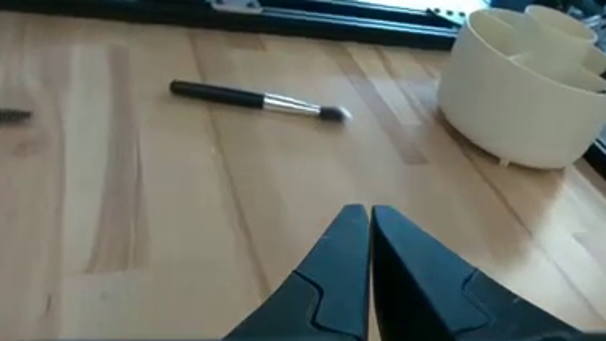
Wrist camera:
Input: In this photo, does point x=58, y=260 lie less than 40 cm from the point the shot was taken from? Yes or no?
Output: yes
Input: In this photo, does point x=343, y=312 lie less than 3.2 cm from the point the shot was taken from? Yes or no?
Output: no
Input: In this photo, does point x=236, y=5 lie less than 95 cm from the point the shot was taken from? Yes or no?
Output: yes
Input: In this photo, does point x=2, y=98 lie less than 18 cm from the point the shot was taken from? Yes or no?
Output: no
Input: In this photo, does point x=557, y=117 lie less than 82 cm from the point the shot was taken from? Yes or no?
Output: yes
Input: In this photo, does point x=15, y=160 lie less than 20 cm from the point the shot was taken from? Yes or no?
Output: no
